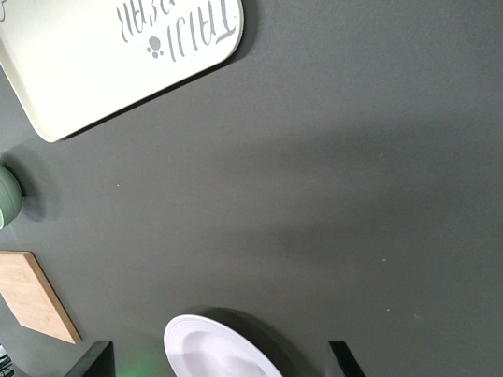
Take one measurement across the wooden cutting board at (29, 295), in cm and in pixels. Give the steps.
Physical span ~ 25.2 cm
Endpoints: (2, 251), (56, 337)
Apparent span = sqrt((56 - 2)**2 + (337 - 251)**2) = 102 px
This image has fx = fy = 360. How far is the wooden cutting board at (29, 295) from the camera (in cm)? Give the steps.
Distance = focal length * physical span / apparent span = 360 * 25.2 / 102 = 88.9 cm
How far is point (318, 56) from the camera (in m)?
0.262
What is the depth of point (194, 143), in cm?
36.8
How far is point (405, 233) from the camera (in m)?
0.287
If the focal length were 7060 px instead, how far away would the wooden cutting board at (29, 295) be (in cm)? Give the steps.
Distance = focal length * physical span / apparent span = 7060 * 25.2 / 102 = 1744.2 cm
